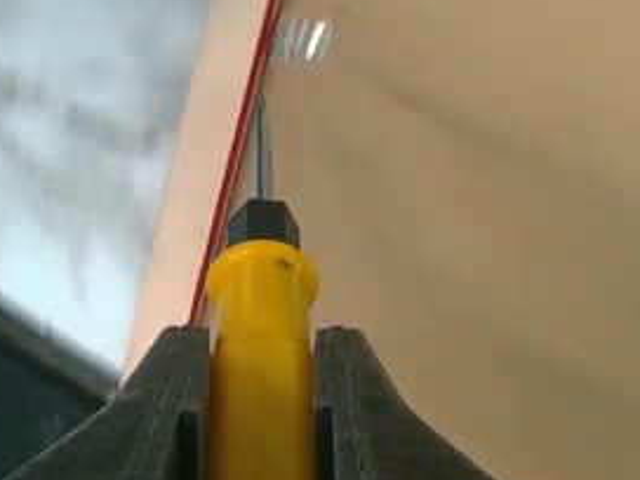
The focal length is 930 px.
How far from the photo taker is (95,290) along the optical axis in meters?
0.29

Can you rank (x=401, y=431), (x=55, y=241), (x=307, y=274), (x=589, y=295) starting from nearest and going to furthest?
1. (x=401, y=431)
2. (x=307, y=274)
3. (x=589, y=295)
4. (x=55, y=241)

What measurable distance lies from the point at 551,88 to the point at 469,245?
47mm

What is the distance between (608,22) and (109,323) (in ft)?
0.56

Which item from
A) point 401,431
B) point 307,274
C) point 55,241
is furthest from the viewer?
point 55,241

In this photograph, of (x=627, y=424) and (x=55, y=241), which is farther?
(x=55, y=241)

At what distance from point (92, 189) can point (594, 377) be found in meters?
0.16

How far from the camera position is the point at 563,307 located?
0.816ft

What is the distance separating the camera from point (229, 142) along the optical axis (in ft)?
0.86

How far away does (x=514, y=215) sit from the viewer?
9.69 inches

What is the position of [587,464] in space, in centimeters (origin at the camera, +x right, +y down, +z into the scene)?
(7.4, 6.2, 25.5)

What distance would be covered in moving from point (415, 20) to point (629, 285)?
0.09 metres

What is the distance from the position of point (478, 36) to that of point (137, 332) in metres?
0.13

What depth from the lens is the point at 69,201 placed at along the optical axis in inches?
11.22

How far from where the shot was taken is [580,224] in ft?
0.80

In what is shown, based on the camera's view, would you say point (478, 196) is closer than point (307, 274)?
No

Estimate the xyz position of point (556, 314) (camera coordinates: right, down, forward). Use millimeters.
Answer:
(64, 20, 250)

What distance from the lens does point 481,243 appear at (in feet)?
0.82

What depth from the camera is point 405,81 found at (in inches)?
9.60

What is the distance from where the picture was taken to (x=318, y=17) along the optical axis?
0.809 ft

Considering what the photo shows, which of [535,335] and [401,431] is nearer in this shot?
[401,431]

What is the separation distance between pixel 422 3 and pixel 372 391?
0.15m

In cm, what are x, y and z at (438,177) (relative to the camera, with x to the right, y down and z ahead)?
(3.2, -1.7, 24.8)
